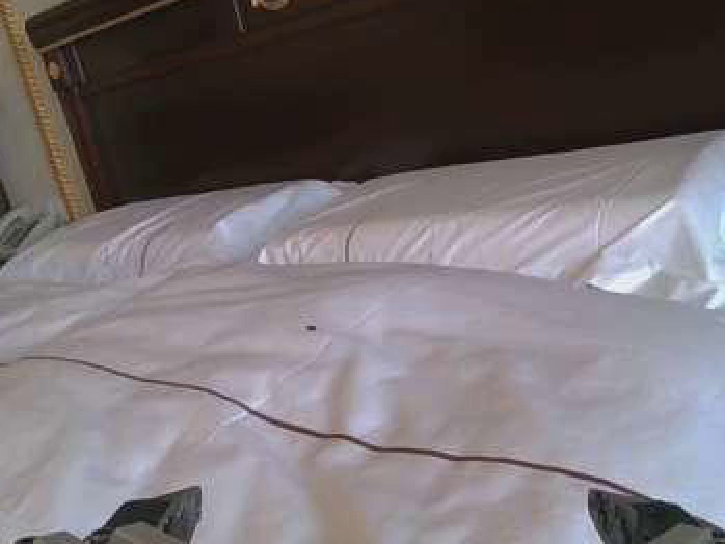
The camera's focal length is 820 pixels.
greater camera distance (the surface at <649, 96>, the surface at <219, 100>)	The surface at <219, 100>.
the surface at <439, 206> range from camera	1.14m.
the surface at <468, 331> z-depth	0.67m.
